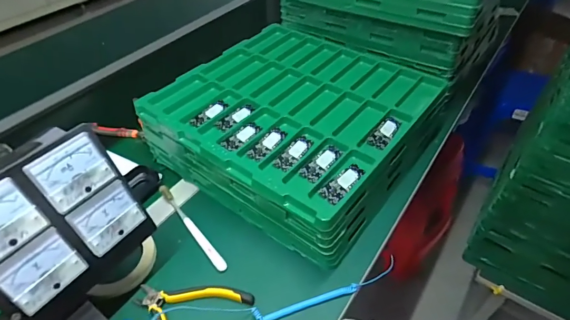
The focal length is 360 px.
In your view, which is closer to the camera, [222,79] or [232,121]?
[232,121]

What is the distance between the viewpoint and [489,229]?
72.4cm

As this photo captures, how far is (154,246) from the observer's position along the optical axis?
0.522 m

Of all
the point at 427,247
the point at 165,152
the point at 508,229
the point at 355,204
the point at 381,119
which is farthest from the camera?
the point at 427,247

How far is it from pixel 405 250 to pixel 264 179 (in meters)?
1.062

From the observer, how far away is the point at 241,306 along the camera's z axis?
46.0 cm

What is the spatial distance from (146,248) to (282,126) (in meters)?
0.273

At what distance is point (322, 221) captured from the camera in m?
0.426

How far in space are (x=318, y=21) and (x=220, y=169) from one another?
0.473 metres

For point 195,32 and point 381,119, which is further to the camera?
point 195,32

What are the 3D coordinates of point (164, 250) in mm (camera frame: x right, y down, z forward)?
(-178, 134, 534)

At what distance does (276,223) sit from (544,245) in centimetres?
53.3

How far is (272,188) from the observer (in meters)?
0.462

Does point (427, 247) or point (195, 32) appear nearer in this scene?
point (195, 32)

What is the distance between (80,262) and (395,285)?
123.3 cm

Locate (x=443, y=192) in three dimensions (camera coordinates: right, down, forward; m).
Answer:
(0.558, 0.116, 1.265)

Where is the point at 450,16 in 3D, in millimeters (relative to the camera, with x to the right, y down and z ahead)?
(288, -252, 628)

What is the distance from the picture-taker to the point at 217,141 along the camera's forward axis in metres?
0.537

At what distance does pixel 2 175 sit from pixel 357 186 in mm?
374

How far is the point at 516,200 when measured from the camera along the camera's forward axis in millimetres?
638

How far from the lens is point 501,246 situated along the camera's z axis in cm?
73.5

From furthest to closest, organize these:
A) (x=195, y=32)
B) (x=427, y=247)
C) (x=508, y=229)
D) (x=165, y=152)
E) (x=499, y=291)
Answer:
(x=427, y=247)
(x=195, y=32)
(x=499, y=291)
(x=508, y=229)
(x=165, y=152)

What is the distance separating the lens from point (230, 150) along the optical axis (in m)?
0.525
